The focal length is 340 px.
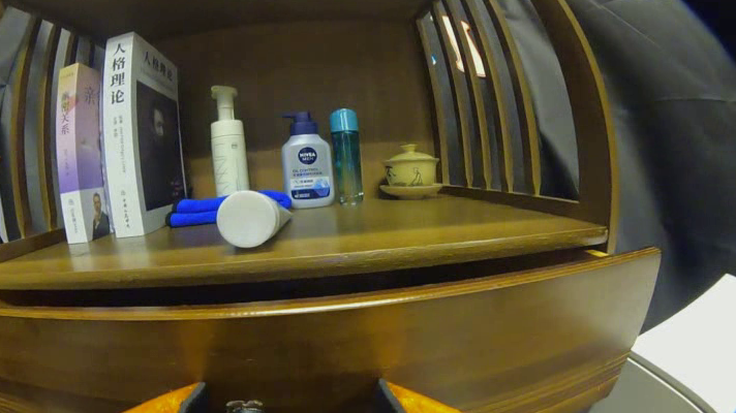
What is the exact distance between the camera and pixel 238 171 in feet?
1.29

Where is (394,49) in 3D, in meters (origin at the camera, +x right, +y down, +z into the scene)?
(0.060, -0.318, 0.537)

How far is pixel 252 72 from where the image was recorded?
19.22 inches

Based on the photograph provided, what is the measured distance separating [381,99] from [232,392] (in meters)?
0.52

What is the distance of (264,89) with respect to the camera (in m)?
0.49

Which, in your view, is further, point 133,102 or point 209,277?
point 133,102

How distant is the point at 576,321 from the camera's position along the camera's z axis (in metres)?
0.15

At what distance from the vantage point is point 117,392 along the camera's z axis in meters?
0.10

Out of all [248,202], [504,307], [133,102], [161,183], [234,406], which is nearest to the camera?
[234,406]

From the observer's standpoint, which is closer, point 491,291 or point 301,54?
point 491,291

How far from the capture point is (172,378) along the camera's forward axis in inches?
4.32

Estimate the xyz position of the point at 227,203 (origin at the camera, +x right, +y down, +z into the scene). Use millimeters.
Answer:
(-83, -3, 191)

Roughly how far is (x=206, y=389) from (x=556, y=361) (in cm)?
18.7

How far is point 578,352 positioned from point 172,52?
674 mm

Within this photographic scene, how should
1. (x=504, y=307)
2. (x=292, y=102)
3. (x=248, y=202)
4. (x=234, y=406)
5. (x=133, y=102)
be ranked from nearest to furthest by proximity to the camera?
(x=234, y=406)
(x=504, y=307)
(x=248, y=202)
(x=133, y=102)
(x=292, y=102)

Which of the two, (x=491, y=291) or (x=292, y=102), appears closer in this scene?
(x=491, y=291)

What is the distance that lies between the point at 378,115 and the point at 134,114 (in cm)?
36.1

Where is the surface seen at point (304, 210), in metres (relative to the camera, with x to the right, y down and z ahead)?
(-0.073, 0.004, 0.387)

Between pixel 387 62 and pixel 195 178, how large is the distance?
0.38 meters

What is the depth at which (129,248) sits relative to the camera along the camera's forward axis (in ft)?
0.69

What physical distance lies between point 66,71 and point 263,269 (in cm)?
36.6

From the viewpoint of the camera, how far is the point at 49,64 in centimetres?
24.1

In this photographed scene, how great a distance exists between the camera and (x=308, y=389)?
0.405 ft
